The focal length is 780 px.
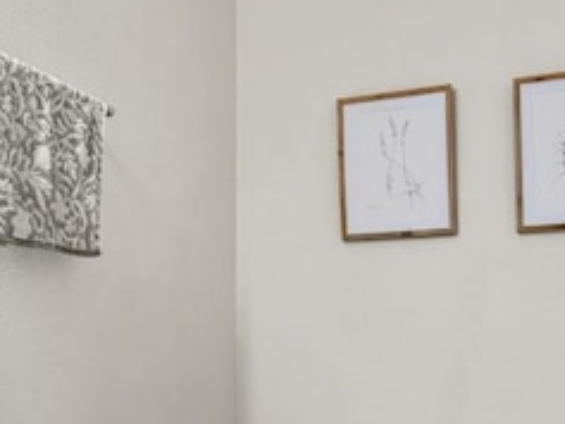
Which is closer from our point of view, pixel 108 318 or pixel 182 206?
pixel 108 318

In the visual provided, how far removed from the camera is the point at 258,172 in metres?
2.76

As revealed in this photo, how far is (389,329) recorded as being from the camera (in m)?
2.55

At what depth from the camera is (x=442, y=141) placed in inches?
101

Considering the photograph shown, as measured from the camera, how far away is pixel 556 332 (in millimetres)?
2397

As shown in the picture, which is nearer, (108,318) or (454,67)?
(108,318)

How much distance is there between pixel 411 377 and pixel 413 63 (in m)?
1.01

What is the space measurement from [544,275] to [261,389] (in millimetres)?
987

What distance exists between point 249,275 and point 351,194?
452 millimetres

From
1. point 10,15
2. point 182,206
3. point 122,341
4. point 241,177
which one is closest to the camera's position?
point 10,15

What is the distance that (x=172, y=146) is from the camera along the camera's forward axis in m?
2.31

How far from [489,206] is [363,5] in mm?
790

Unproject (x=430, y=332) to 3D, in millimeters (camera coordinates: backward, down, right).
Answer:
(-2503, 392, 468)

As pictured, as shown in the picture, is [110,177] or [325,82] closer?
[110,177]

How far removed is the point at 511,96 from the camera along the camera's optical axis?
2.53 m

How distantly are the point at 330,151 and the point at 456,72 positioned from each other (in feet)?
1.50

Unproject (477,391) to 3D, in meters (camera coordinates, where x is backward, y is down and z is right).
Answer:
(-2.44, 0.57, 0.61)

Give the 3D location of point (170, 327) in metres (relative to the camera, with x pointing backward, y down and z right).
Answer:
(-2.22, 0.34, -0.33)

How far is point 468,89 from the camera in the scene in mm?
2568

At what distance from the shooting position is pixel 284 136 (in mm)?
2745

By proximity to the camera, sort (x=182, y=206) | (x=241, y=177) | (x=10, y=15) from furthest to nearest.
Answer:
(x=241, y=177)
(x=182, y=206)
(x=10, y=15)

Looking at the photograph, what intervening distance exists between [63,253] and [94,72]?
0.49 metres

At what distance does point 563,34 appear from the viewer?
8.24 feet
